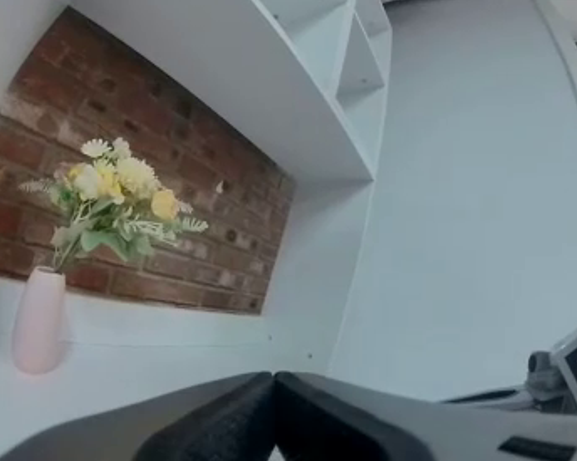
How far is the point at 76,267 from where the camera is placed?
367 millimetres

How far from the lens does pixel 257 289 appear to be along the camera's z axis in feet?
2.614

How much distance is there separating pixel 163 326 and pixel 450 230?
86.0 cm

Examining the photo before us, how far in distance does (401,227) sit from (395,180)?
18.9cm

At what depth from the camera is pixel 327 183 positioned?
2.324 ft

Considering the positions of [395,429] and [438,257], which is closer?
[395,429]

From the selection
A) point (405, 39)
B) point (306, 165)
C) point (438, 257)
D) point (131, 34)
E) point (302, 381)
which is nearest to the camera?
point (302, 381)

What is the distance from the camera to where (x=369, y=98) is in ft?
2.298

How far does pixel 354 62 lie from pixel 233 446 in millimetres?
807

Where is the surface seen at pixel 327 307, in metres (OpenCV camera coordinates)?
(0.097, 0.188, 0.596)

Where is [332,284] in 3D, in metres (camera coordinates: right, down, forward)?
(0.110, 0.131, 0.609)

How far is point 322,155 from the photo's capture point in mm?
585

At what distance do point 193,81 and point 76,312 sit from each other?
1.478 feet

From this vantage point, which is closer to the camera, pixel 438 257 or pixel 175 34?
pixel 175 34

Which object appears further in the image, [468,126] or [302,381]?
[468,126]

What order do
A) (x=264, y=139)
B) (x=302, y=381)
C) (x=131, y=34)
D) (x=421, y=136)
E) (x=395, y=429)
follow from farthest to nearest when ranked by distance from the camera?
(x=421, y=136), (x=264, y=139), (x=131, y=34), (x=302, y=381), (x=395, y=429)

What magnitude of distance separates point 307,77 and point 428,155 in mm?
710

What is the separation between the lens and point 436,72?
37.49 inches

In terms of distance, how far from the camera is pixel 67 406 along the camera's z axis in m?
0.167

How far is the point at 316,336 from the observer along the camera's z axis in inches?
23.12

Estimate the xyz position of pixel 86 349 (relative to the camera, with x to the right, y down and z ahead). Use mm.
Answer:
(-306, 180, 292)

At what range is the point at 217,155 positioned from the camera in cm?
60.8

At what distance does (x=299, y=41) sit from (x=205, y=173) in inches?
14.85
